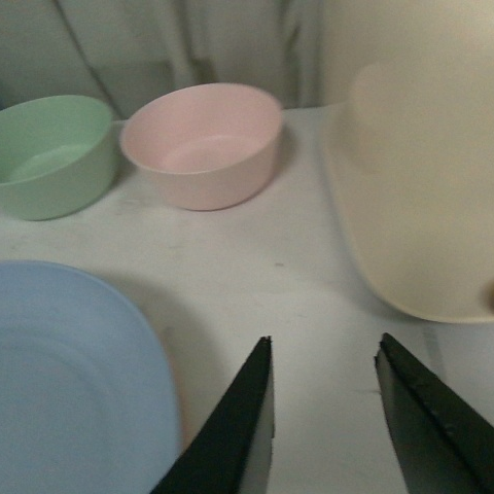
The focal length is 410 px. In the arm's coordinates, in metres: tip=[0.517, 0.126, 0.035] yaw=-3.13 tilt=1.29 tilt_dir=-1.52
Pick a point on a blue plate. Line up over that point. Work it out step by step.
Blue plate: at (62, 400)
Spot straight below the gripper: (322, 473)
Error right in the picture ~ -0.134 m
Error up in the picture ~ 0.036 m
Picture right, in the arm's axes = (cos(yaw), sin(yaw)) = (cos(-3.13), sin(-3.13)) = (-1.000, -0.012)
Picture up, in the arm's axes = (-sin(yaw), cos(yaw)) = (0.012, -1.000)
Move = error right * picture right + error up * picture up = -0.134 * (-1.000, -0.012) + 0.036 * (0.012, -1.000) = (0.134, -0.034) m
Target = tip + move = (0.517, 0.126) + (0.134, -0.034) = (0.651, 0.092) m
Length of the move = sqrt(0.134**2 + (-0.034)**2) = 0.138 m
Lined up already (within 0.02 m)? 0.138 >= 0.02, so no
